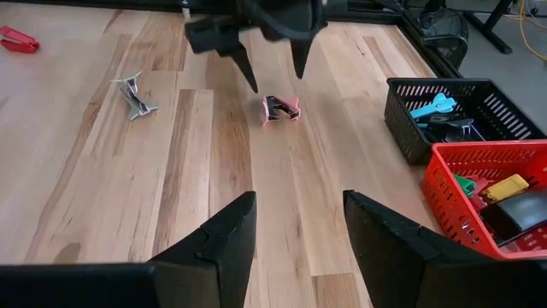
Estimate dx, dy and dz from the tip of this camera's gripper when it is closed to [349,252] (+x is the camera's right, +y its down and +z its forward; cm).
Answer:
(5.4, 7.1, 14.3)

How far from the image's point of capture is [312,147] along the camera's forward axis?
0.33m

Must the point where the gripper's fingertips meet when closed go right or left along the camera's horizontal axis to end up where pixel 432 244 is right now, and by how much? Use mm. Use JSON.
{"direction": "right", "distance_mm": 26}

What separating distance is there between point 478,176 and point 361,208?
29.5 centimetres

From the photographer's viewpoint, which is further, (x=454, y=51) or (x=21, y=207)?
(x=454, y=51)

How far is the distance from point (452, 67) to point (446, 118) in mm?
162

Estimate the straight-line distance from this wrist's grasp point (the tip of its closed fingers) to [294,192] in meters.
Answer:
0.18

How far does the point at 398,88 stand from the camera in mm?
347

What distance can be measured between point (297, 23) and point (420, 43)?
353 millimetres

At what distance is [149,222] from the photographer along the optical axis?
250 millimetres

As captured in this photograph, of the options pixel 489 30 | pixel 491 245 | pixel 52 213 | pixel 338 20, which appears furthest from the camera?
pixel 489 30

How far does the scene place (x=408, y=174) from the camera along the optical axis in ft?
1.04

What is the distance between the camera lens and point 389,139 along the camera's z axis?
350 mm

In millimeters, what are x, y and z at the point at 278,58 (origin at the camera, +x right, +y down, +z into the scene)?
(0, -151, 440)

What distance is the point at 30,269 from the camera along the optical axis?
0.117 ft

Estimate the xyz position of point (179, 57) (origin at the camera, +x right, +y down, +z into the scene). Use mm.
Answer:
(-147, -144, 413)

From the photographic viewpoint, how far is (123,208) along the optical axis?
25.6 cm

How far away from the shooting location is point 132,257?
22.9cm

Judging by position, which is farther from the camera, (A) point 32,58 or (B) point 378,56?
(B) point 378,56

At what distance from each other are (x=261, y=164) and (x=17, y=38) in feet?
1.26

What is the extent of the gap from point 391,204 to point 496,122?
196 mm

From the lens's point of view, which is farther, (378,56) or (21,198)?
(378,56)

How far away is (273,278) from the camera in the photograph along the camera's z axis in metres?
0.23

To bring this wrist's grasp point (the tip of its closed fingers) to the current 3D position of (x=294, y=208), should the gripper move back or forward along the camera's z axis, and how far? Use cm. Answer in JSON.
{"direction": "forward", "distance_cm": 16.6}

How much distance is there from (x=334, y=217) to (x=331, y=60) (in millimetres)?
285

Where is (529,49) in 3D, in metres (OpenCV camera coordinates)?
(2.210, -0.924, 2.427)

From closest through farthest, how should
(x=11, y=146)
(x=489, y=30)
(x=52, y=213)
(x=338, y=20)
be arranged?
1. (x=52, y=213)
2. (x=11, y=146)
3. (x=338, y=20)
4. (x=489, y=30)
